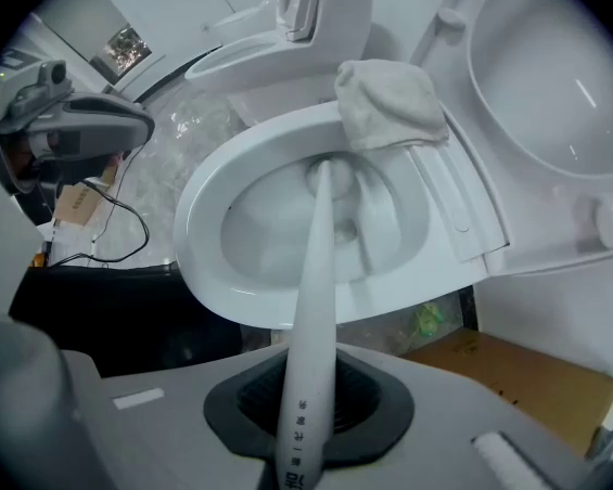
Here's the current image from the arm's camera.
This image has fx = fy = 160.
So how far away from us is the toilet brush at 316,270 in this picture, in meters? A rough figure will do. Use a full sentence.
The camera sees the toilet brush at 316,270 at a depth of 0.10 meters.
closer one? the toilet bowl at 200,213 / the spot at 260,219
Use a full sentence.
Measured from the camera, the closer of the toilet bowl at 200,213 and the spot at 260,219 is the toilet bowl at 200,213.
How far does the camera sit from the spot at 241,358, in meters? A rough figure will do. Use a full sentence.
The estimated depth of the spot at 241,358 from the camera is 0.07 meters.
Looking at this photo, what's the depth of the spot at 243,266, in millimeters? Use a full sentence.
The estimated depth of the spot at 243,266 from the camera is 315 millimeters.
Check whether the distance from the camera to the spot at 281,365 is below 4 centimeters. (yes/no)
No.
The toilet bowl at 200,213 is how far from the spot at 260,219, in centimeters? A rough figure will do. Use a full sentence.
From the spot at 260,219 to the toilet bowl at 200,213 it is 15 centimeters.
